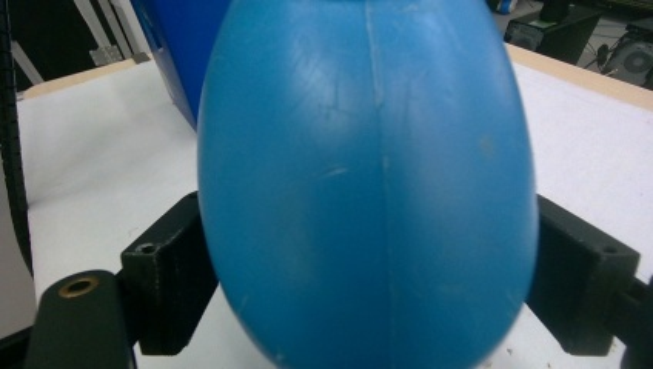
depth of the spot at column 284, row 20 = 5.3 cm
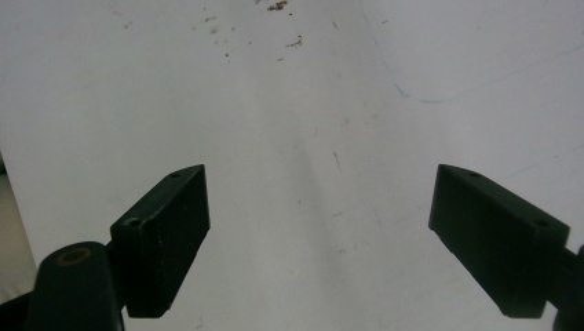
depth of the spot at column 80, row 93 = 22.9 cm
